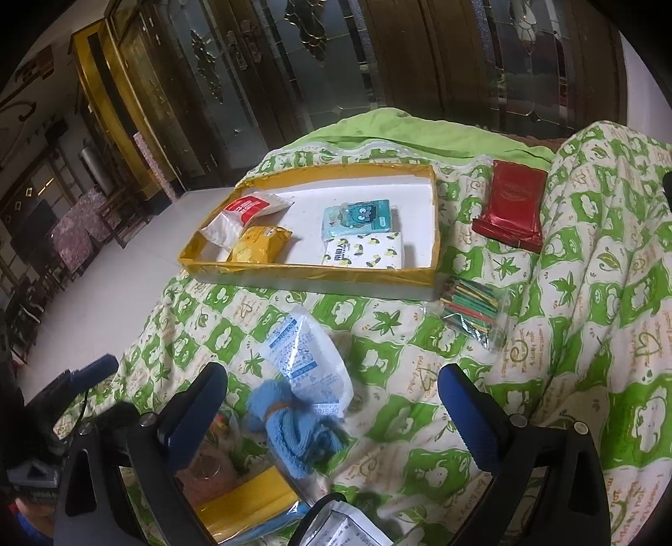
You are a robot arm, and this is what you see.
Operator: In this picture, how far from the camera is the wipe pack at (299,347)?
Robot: 18.0 centimeters.
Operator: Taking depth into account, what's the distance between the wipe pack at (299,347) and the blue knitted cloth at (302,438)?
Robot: 6.4 centimeters.
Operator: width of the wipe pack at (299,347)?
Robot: 4.2 centimeters.
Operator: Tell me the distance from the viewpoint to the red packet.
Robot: 21.6 centimeters.
